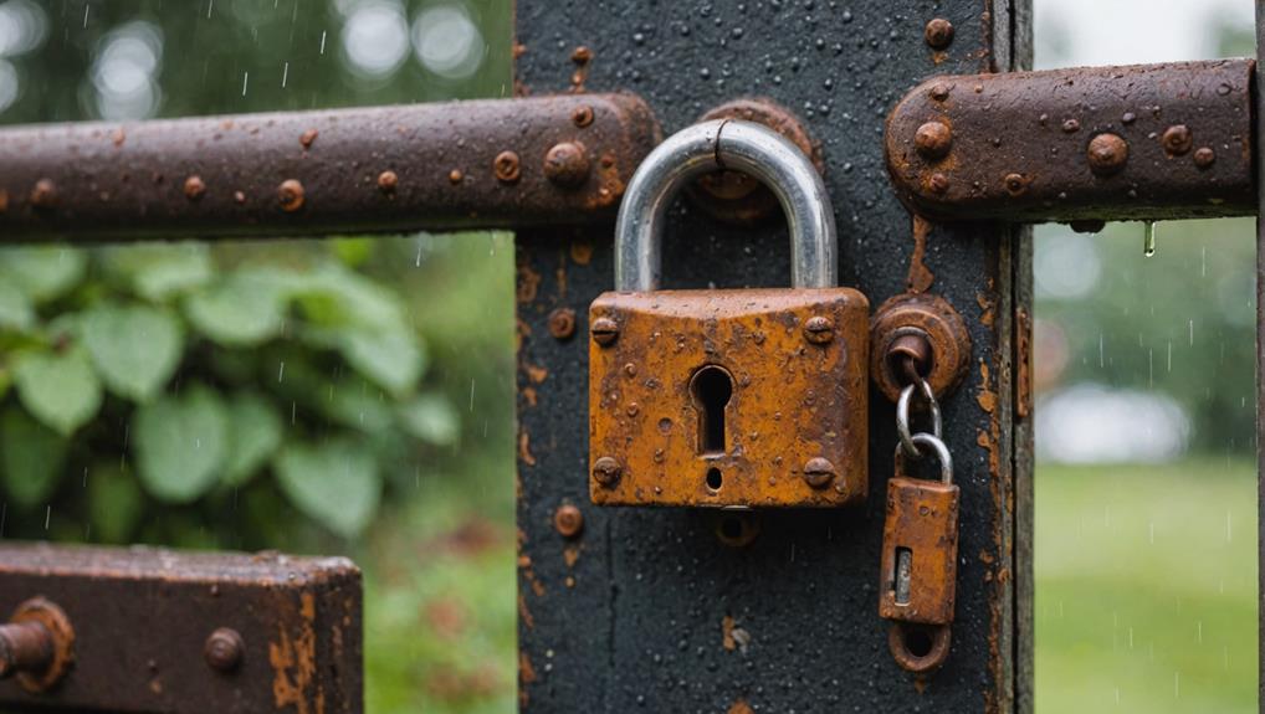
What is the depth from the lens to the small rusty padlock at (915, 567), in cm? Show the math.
Opposite edges: (924, 433), (914, 673)
Real size across the view ≈ 5.1 cm
Apparent size = sqrt((924 - 914)^2 + (673 - 433)^2) = 240 px
Focal length ≈ 2900 px
Depth = focal length * real size / apparent size = 2900 * 5.1 / 240 = 61.6 cm
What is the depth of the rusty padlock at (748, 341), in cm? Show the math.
Opposite edges: (729, 119), (729, 507)
Real size across the view ≈ 8.3 cm
Apparent size = 507 - 119 = 388 px
Depth = focal length * real size / apparent size = 2900 * 8.3 / 388 = 62.0 cm
